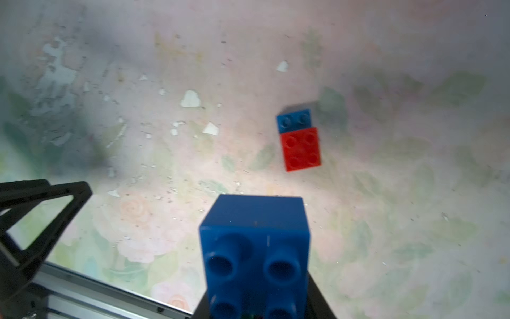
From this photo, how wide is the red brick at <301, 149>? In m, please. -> 0.031 m
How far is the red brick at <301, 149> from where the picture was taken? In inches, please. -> 6.1 in
